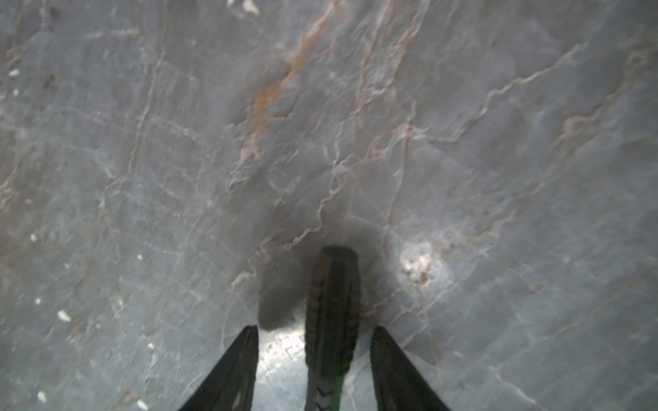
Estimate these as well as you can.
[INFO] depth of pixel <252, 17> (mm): 81
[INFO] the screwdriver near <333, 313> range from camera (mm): 78
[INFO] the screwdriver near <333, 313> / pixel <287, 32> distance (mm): 92
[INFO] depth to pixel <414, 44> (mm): 77
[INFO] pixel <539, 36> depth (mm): 73
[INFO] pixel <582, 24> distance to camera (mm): 71
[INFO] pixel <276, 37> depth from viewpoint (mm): 81
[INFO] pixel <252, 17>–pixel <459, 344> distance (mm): 140
